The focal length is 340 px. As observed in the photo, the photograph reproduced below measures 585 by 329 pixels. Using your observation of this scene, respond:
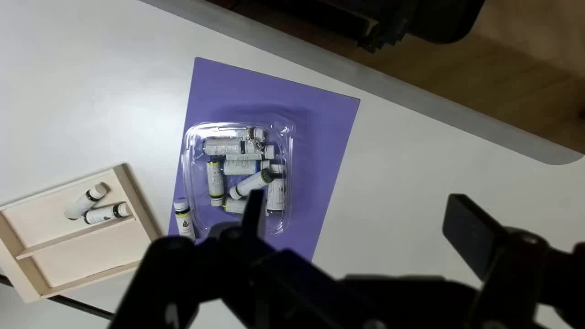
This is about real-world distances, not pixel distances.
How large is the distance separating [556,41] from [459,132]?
1.29m

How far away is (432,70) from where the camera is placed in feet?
4.73

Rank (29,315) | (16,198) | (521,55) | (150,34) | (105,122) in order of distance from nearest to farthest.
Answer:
(150,34) → (105,122) → (16,198) → (29,315) → (521,55)

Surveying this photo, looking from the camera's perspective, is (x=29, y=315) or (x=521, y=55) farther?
(x=521, y=55)

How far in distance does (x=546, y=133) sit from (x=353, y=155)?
1.42 metres

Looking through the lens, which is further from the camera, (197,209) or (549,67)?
(549,67)

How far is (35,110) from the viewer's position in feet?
1.77

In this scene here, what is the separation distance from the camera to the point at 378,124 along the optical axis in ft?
1.73

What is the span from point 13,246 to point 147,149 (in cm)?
31.6

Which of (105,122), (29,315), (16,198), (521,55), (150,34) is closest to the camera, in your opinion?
(150,34)

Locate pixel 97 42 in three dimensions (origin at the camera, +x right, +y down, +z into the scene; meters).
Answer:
(-0.296, -0.187, 0.505)

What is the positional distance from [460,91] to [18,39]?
4.908 feet

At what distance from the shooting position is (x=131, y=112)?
1.754 ft

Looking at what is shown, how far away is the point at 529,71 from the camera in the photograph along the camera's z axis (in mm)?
1430

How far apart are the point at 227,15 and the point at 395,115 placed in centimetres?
30.1

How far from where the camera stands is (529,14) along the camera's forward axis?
1.37m

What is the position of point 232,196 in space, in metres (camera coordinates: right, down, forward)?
(-0.102, 0.050, 0.554)

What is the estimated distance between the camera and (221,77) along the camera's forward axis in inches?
20.16

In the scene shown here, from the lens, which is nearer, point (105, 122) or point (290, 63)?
point (290, 63)

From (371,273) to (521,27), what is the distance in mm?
1349

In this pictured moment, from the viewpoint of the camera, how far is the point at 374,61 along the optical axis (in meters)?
1.43

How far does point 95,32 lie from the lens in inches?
19.72

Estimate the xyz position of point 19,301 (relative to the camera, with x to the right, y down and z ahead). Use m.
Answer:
(-0.534, 0.263, 0.653)
